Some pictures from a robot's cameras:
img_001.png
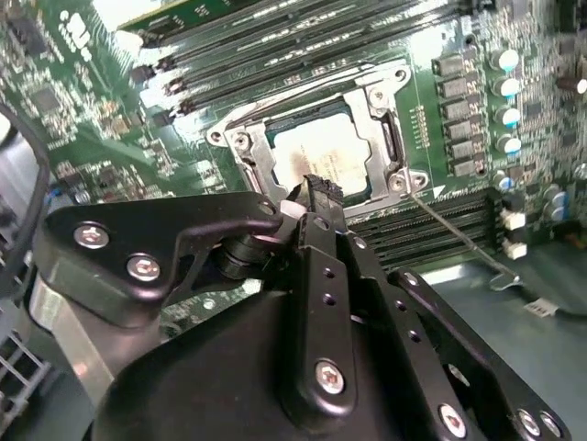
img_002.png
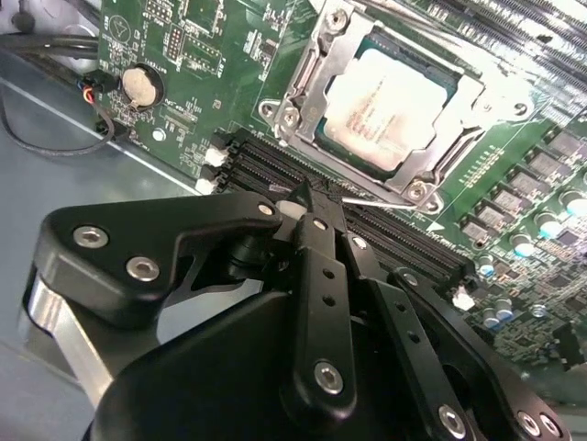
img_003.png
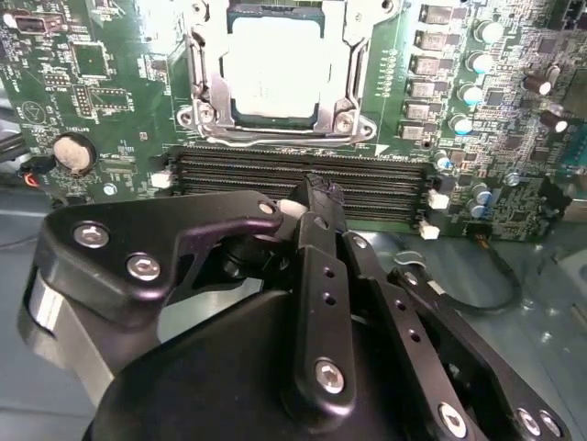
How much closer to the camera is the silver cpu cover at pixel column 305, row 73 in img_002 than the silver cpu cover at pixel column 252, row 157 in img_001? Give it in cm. 2.9 cm
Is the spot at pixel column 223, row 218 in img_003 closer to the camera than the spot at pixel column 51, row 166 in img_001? yes
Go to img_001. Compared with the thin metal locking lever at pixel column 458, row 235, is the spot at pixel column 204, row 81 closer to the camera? yes
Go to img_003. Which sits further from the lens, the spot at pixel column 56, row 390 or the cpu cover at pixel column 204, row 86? the cpu cover at pixel column 204, row 86
